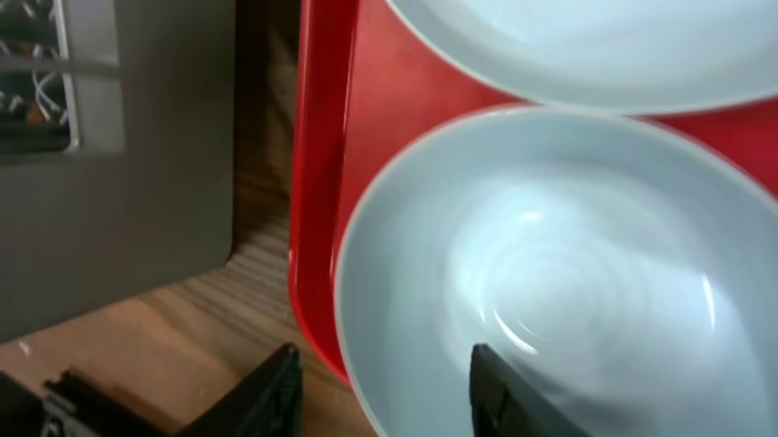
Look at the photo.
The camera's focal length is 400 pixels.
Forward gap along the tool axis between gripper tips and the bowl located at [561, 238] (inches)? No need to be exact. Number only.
2
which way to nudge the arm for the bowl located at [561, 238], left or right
right
